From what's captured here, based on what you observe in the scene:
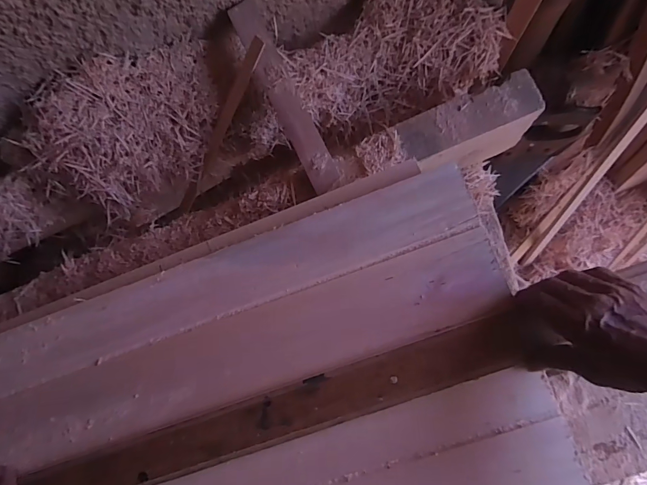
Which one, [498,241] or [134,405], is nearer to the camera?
[134,405]

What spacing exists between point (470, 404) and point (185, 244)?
40.8cm

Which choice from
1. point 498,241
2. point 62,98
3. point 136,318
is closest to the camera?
point 136,318

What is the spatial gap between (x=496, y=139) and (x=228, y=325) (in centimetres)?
44.3

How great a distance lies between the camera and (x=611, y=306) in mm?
331

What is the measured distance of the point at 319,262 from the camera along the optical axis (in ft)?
1.43

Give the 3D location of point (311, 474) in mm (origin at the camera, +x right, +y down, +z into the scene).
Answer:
(-13, 258, 414)

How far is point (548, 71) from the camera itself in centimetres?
71.0

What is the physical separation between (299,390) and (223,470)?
0.424 ft

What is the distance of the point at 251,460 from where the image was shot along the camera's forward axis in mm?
418

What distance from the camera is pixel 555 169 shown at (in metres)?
0.88

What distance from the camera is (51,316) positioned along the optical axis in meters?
0.46

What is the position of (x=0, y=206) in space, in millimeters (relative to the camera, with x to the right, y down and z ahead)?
(-523, -58, 598)

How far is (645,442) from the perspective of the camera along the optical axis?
0.45m

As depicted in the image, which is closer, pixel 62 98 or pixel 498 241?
pixel 62 98

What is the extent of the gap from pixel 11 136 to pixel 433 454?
712mm

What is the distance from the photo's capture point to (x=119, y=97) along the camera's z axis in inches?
21.31

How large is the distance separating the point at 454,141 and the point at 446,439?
0.36 m

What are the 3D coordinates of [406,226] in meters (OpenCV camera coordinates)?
(0.092, -0.017, 0.426)

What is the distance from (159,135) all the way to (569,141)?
76.6cm

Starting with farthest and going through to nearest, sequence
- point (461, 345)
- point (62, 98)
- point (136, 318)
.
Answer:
point (62, 98), point (136, 318), point (461, 345)

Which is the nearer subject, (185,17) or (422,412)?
(422,412)

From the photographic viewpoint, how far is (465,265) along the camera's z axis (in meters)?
0.42
